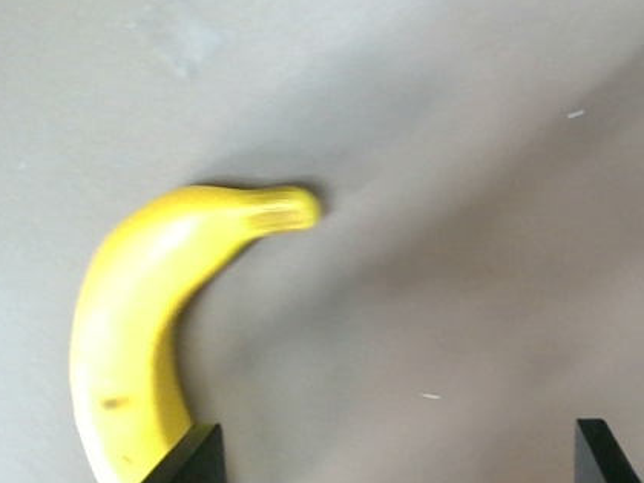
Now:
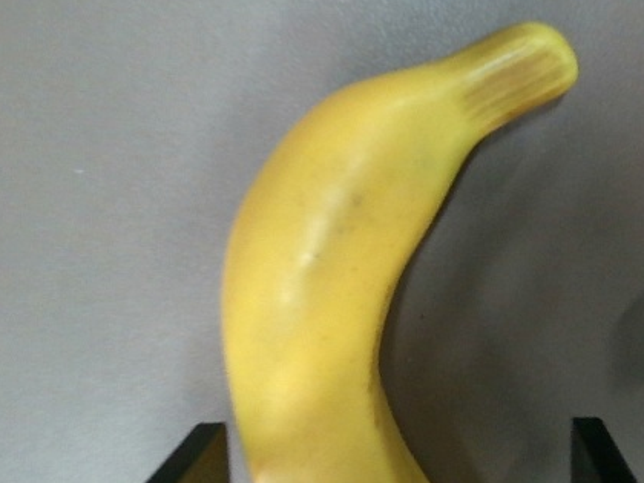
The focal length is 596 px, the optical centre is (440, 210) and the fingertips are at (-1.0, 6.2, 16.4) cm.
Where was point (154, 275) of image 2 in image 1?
[53, 237]
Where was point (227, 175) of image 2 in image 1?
[119, 199]
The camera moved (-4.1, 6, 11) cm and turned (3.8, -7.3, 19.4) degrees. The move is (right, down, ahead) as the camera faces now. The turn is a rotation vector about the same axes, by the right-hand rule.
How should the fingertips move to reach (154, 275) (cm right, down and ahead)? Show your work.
Match in image 1: (53, 237)
Lens distortion: small
With the camera's turn undone = (53, 237) rotated by (-3.8, 7.3, -19.4) degrees = (183, 381)
Shift in y = 381 - 275 = 106 px
Pixels from centre = 381 - 210 = 171 px
Depth = (focal length × move down - pixels from centre × move ahead) / shift = (596 × 6 - 171 × 11) / 106 = (3576 - 1881) / 106 = 1695 / 106 = 16.0 cm
Right of the camera = (x - centre x) × depth / focal length = (154 - 440) × 16.0 / 596 = -7.7 cm
Down from the camera = (y - centre y) × depth / focal length = (275 - 210) × 16.0 / 596 = 1.7 cm
Offset = (right, down, depth) - fingertips = (-7.7, 1.7, 16.0) - (-1.0, 6.2, 16.4) = (-6.7, -4.5, -0.4) cm
If I closed now, would that point be between the fingertips? no
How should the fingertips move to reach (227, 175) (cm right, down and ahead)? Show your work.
Match in image 1: (119, 199)
Lens distortion: small
With the camera's turn undone = (119, 199) rotated by (-3.8, 7.3, -19.4) degrees = (228, 327)
Shift in y = 327 - 175 = 152 px
Pixels from centre = 327 - 210 = 117 px
Depth = (focal length × move down - pixels from centre × move ahead) / shift = (596 × 6 - 117 × 11) / 152 = (3576 - 1287) / 152 = 2289 / 152 = 15.1 cm
Right of the camera = (x - centre x) × depth / focal length = (227 - 440) × 15.1 / 596 = -5.4 cm
Down from the camera = (y - centre y) × depth / focal length = (175 - 210) × 15.1 / 596 = -0.9 cm
Offset = (right, down, depth) - fingertips = (-5.4, -0.9, 15.1) - (-1.0, 6.2, 16.4) = (-4.4, -7.1, -1.3) cm
If I closed now, would that point be between the fingertips? no
